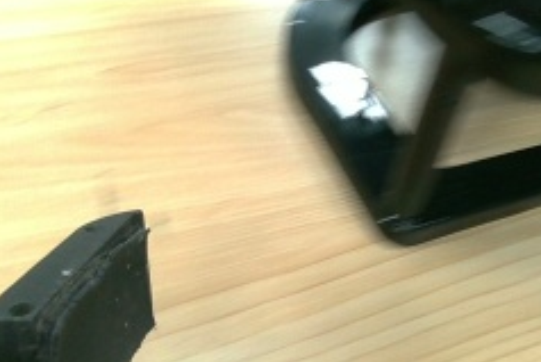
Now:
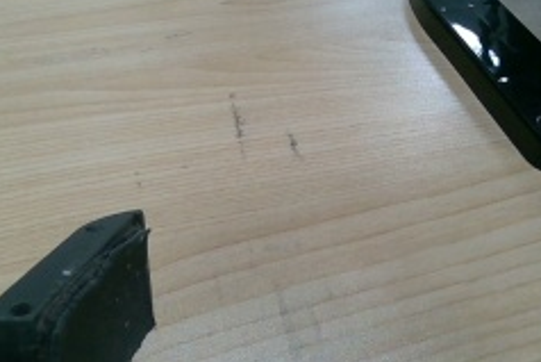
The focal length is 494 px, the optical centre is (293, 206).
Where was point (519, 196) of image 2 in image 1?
[364, 270]
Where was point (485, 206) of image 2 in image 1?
[333, 280]
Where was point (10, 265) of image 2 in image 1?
out of view
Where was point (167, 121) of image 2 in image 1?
[36, 201]
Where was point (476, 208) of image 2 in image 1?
[325, 283]
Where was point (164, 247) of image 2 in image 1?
hidden
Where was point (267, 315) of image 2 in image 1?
out of view
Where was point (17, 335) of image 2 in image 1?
on the gripper
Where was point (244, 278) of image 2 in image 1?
out of view
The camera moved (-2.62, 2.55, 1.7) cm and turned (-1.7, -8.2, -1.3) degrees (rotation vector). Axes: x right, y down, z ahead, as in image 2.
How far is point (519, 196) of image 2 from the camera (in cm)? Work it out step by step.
Match in image 1: (364, 270)
Lens distortion: small
With the camera's turn undone = (364, 270) rotated by (1.7, 8.2, 1.3) degrees = (436, 259)
Disparity in x = 436 - 519 = -83 px
Pixels from centre = 436 - 293 = 143 px
Depth = (focal length * move right - pixels from centre * move ahead) / disparity = (494 * (-2.62) - 143 * 1.7) / (-83) = (-1294.28 - 243.1) / (-83) = -1537.38 / (-83) = 18.5 cm
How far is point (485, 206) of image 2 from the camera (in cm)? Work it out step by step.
Match in image 1: (333, 280)
Lens distortion: small
With the camera's turn undone = (333, 280) rotated by (1.7, 8.2, 1.3) degrees = (404, 268)
Disparity in x = 404 - 485 = -81 px
Pixels from centre = 404 - 293 = 111 px
Depth = (focal length * move right - pixels from centre * move ahead) / disparity = (494 * (-2.62) - 111 * 1.7) / (-81) = (-1294.28 - 188.7) / (-81) = -1482.98 / (-81) = 18.3 cm
